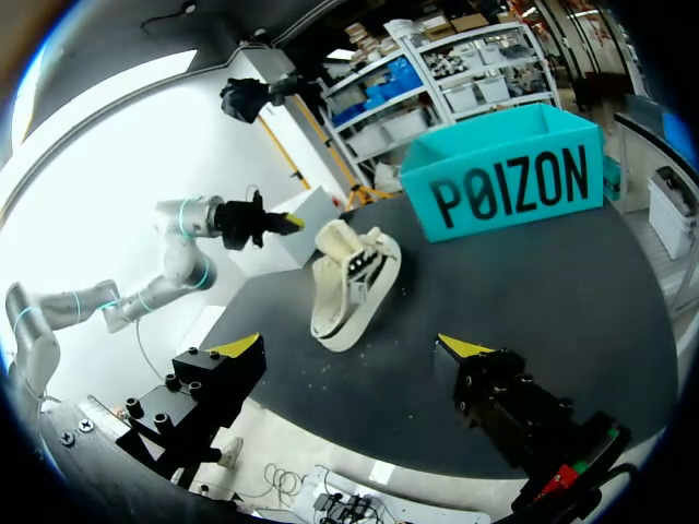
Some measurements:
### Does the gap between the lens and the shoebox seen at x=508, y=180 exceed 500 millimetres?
no

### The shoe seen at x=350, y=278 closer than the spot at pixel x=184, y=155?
yes

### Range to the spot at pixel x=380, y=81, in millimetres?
About 1898 millimetres from the camera.

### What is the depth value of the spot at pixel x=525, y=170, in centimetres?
The depth is 27.1 centimetres.

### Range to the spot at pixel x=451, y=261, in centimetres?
It's roughly 37.9 centimetres from the lens.

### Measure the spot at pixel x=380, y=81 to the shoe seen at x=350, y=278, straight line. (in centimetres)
Straight line: 247.0 centimetres.

